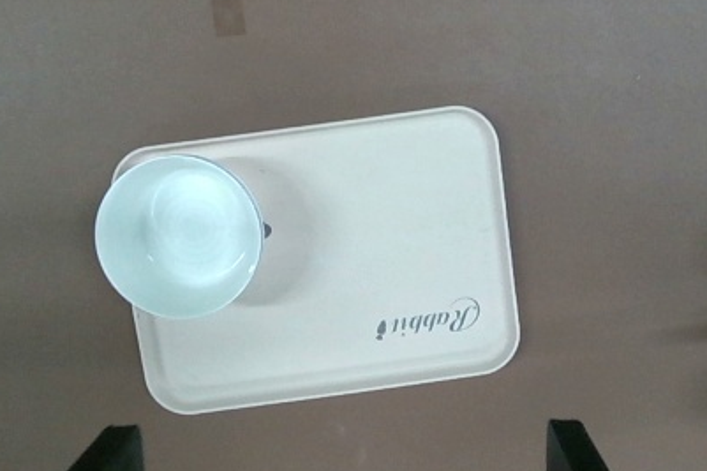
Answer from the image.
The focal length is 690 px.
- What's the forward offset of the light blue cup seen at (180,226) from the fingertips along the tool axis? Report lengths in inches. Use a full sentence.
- Along the gripper's pointing direction, the light blue cup seen at (180,226) lies ahead of the fingertips by 14.5 in.
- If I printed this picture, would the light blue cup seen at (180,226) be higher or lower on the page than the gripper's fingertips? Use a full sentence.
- The light blue cup seen at (180,226) is higher in the picture.
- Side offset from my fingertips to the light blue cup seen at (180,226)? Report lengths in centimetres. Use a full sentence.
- The lateral shift required before the jaws line up with the light blue cup seen at (180,226) is 15.5 cm to the left.
